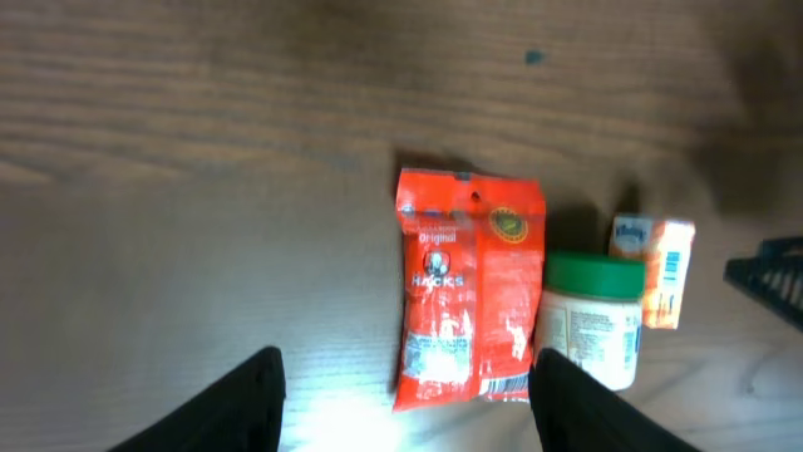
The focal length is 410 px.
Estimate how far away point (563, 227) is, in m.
0.315
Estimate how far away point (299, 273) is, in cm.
27.2
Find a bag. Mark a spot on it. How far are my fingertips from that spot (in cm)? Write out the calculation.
Where the fingertips would meet: at (400, 371), depth ≈ 9.5 cm
Bag: at (469, 215), depth ≈ 27.5 cm
Ahead = object depth - fingertip depth = 27.5 - 9.5 = 18.0 cm
Right of the fingertips ≈ 4.5 cm
Down from the fingertips ≈ -4.2 cm
Total distance = sqrt(ahead^2 + right^2 + down^2) = sqrt(18.0^2 + 4.5^2 + (-4.2)^2) = 19.0 cm
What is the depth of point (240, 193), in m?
0.260
